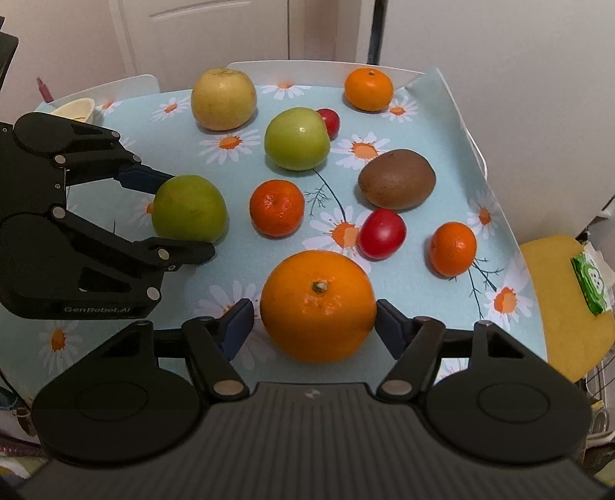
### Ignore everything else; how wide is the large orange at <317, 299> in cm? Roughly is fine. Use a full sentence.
The width across the large orange at <317, 299> works out to 5 centimetres.

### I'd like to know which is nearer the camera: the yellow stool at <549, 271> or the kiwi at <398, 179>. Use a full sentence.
In the depth comparison of the yellow stool at <549, 271> and the kiwi at <398, 179>, the closer one is the kiwi.

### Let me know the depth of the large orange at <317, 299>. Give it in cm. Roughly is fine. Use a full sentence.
The large orange at <317, 299> is at a depth of 12 centimetres.

